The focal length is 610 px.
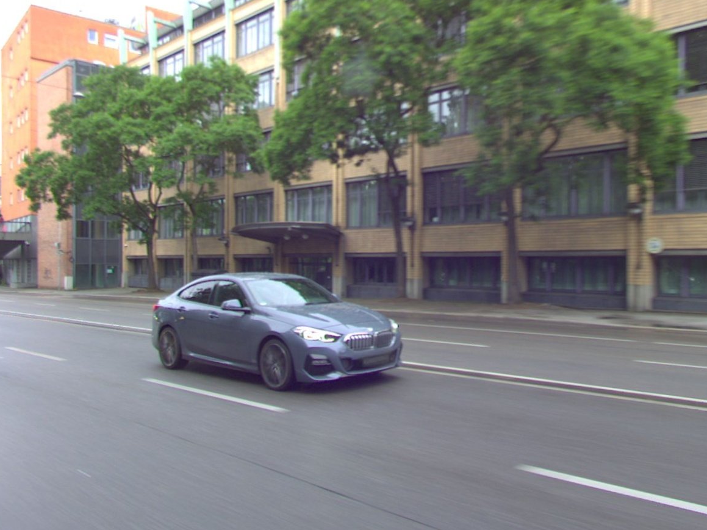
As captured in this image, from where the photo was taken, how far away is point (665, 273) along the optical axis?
2343 cm

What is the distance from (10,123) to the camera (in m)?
73.0

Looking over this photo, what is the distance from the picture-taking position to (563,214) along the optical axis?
26.1m

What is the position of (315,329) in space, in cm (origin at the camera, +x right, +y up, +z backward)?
(-50, -84, -832)

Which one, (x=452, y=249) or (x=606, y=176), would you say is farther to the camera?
(x=452, y=249)

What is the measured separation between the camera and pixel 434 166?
101 feet

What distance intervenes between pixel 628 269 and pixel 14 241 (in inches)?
2204

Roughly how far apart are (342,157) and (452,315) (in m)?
12.9

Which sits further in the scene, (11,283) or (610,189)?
(11,283)

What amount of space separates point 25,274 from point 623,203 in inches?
2442

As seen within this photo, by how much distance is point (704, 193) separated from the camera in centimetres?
2175

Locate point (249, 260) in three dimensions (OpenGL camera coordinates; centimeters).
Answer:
(-730, 28, -4407)

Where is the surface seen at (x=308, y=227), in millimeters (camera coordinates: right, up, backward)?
(-2379, 1960, -33477)

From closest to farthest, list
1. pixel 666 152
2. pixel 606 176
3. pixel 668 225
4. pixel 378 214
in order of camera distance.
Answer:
pixel 666 152 → pixel 668 225 → pixel 606 176 → pixel 378 214

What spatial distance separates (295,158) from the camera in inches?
946

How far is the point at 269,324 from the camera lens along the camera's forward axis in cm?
817

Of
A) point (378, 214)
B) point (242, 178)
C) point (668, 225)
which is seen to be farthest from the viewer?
point (242, 178)

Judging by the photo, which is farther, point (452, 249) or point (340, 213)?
point (340, 213)

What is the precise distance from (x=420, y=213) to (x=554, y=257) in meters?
7.87

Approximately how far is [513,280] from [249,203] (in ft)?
74.9

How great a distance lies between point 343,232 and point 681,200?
1878cm

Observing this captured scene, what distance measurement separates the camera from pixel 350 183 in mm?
35425

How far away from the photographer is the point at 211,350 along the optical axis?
28.0 ft
